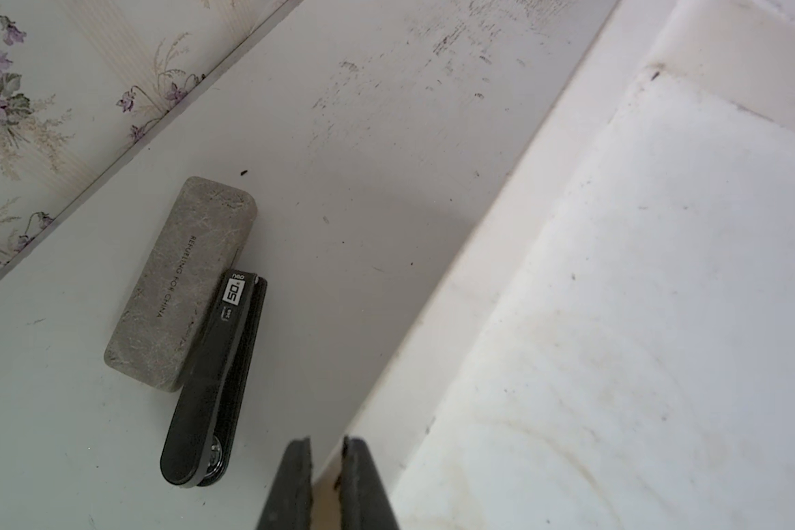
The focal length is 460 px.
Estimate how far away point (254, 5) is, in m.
0.506
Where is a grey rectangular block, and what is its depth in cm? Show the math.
Position in the image: (213, 214)
Edge pixels: (145, 264), (212, 295)
Size in the image = √((212 - 145)² + (295 - 264)²) = 74 px
Real size ≈ 6.4 cm
Depth = focal length × real size / size in the image = 460 × 6.4 / 74 = 39.8 cm
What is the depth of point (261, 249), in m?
0.413
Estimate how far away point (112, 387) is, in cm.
38.5
